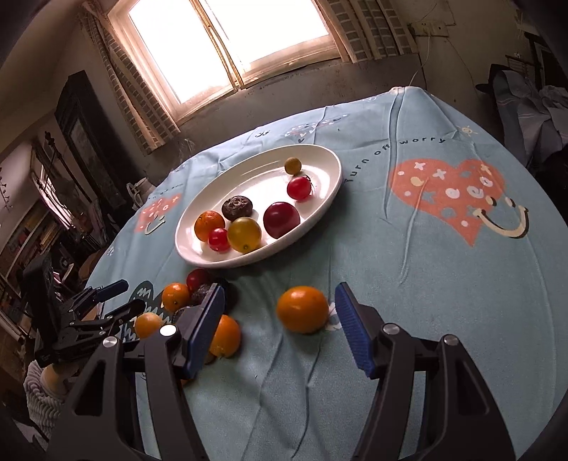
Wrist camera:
Q1. whether pixel <413, 138> is farther from the viewer than pixel <156, 232>
Answer yes or no.
A1. no

Q2. I want to know how far pixel <412, 109> is from the camera.
A2. In camera coordinates, pixel <412, 109> has a depth of 327 mm.

Q3. So is pixel <269, 296> further from the camera than 80 mm, would you say? Answer yes or no.
A3. yes

Q4. What's the distance from my viewpoint to pixel <164, 377>?
A4. Pixel <164, 377> lies at roughly 49 mm from the camera.

Q5. From where the camera sits, does pixel <369, 94> lie nearer than pixel <190, 318>? Answer yes or no.
A5. no

Q6. Length of the straight line joining pixel <156, 232> and pixel <164, 377>?
A6. The actual distance between pixel <156, 232> and pixel <164, 377> is close to 422 mm.

